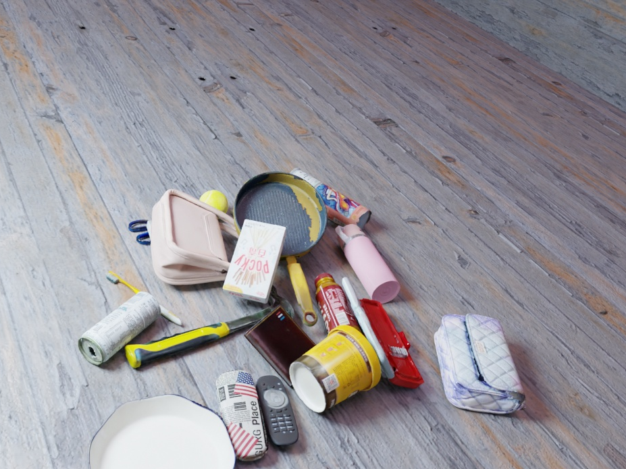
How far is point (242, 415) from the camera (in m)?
0.952
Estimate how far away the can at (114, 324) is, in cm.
105.3
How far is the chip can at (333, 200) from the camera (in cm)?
147.7
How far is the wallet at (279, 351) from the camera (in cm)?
109.3
